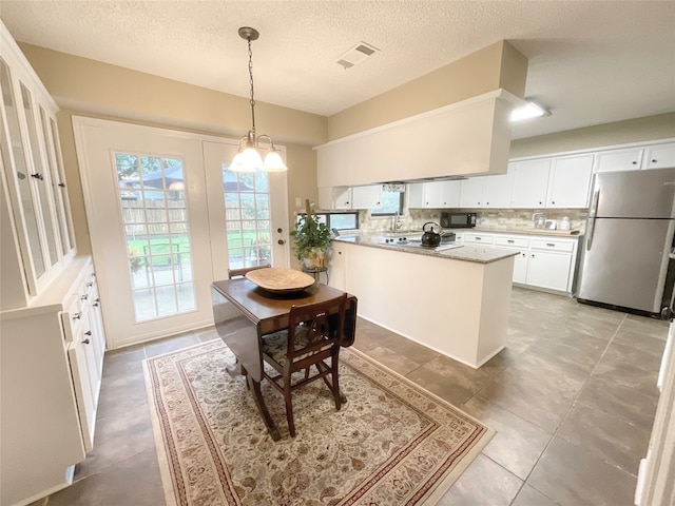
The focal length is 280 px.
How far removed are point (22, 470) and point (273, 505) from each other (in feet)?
3.88

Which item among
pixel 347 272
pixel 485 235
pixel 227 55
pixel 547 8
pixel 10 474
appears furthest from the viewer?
pixel 485 235

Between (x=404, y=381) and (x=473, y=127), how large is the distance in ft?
6.84

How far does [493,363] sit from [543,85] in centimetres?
267

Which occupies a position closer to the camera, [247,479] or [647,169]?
[247,479]

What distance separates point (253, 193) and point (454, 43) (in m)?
2.43

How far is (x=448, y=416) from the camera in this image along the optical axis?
182 centimetres

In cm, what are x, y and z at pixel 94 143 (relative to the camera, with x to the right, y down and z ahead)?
(-216, -97, 246)

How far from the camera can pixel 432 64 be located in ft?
7.58

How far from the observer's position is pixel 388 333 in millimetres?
3014

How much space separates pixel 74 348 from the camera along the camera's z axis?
1.39 m

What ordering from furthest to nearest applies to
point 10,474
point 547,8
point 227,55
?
point 227,55, point 547,8, point 10,474

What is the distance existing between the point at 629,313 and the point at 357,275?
348 cm

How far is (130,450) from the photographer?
1603 mm

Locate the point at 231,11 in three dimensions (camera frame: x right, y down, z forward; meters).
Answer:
(-0.64, -1.45, 1.66)

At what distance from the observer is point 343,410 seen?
6.21ft

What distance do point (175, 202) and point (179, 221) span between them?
0.20m

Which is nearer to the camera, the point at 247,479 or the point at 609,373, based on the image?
the point at 247,479

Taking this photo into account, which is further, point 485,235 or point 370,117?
point 485,235

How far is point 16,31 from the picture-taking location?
1.82 metres

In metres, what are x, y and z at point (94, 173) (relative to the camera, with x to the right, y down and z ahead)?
(-2.18, -0.71, 2.48)

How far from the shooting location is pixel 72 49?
6.67ft

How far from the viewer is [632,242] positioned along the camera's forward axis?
339cm
